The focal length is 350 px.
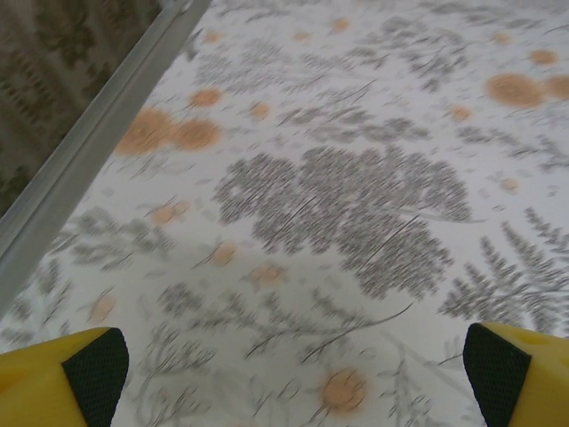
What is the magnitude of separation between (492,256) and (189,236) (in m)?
0.173

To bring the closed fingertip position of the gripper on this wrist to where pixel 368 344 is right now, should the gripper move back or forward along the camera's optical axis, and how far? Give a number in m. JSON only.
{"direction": "forward", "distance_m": 0.076}

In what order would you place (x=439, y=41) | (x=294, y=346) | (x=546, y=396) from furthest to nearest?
(x=439, y=41) → (x=294, y=346) → (x=546, y=396)

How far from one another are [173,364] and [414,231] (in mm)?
148

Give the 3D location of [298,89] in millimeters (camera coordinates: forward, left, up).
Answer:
(271, -8, 98)

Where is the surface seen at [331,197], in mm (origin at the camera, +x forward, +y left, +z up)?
(216, -27, 11)

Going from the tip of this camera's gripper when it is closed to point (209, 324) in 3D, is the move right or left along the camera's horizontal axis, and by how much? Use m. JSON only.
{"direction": "left", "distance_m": 0.042}

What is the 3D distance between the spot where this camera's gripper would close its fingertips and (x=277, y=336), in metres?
0.084

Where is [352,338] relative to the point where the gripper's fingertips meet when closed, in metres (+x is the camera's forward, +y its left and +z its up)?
(0.077, -0.030, -0.027)

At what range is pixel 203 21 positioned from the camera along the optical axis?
12.90 inches

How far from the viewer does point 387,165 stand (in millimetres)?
228

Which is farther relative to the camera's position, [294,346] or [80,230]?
[80,230]

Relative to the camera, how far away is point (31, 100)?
0.279m

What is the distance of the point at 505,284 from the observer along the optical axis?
0.183 metres

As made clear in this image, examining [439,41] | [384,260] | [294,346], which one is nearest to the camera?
[294,346]

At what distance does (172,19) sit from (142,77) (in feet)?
0.360

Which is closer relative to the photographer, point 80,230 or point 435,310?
point 435,310

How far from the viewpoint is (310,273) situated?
0.623 feet

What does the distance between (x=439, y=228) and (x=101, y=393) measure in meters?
0.183

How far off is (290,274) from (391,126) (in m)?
0.133

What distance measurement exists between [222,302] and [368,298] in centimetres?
7.7

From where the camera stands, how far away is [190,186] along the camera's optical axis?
0.735ft

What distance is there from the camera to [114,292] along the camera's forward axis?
0.188 metres

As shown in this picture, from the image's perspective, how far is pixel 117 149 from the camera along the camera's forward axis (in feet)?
0.799

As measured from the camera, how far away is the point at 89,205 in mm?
218

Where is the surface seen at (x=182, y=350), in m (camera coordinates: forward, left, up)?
(0.170, 0.052, -0.068)

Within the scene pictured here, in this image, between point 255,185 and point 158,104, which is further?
point 158,104
